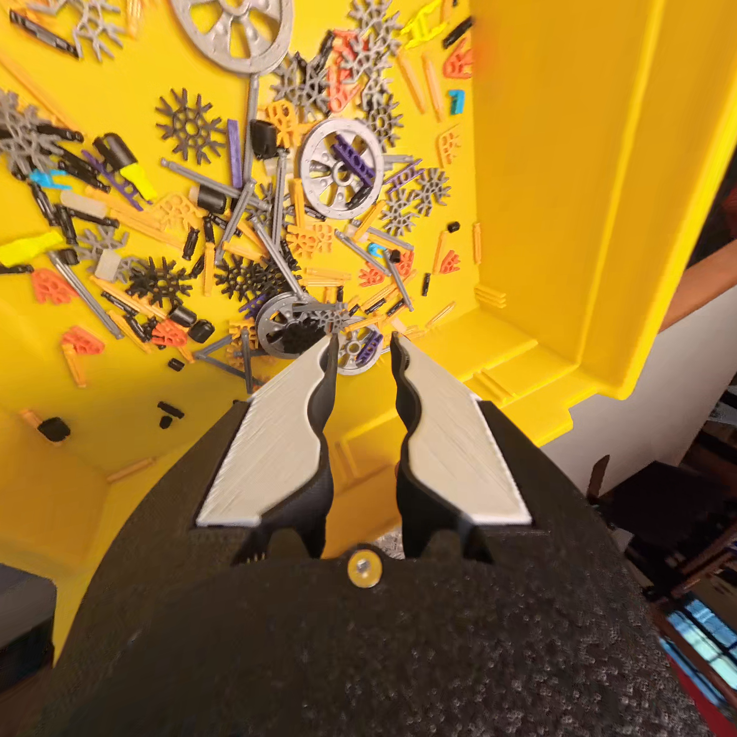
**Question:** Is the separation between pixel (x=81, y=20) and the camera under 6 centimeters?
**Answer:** no

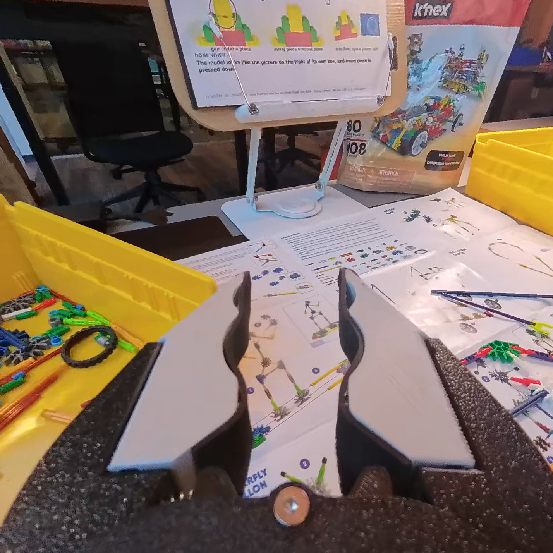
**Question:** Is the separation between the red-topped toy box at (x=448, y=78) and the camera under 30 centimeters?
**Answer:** no

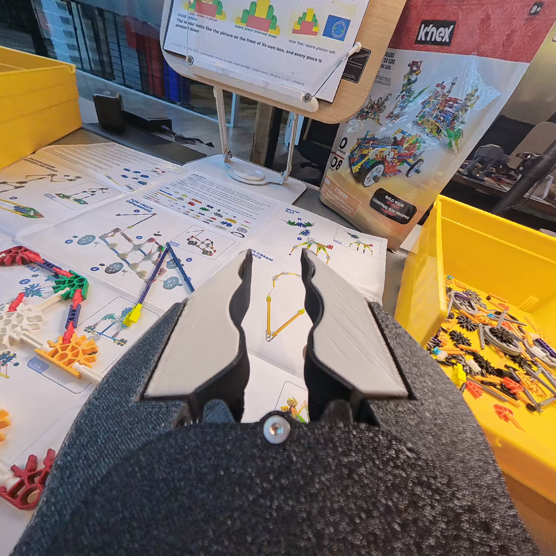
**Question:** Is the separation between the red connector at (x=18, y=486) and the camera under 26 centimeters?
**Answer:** yes

